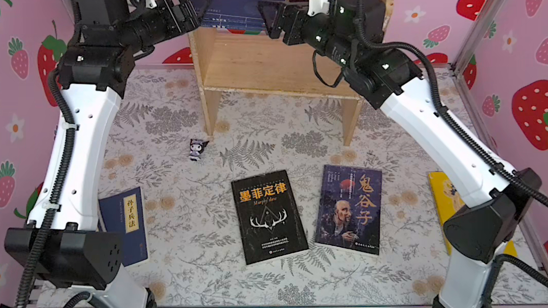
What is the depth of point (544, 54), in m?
0.903
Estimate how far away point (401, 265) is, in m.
0.844
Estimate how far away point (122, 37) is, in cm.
55.5
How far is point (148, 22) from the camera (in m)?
0.590
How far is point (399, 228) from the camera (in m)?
0.899
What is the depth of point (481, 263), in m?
0.530
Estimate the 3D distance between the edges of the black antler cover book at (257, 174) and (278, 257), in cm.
20.8
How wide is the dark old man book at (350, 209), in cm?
15.2
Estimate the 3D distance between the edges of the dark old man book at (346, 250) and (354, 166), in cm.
20.8
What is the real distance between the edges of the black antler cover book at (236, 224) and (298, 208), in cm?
15.2
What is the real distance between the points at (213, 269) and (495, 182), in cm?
61.0
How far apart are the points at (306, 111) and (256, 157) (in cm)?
21.9
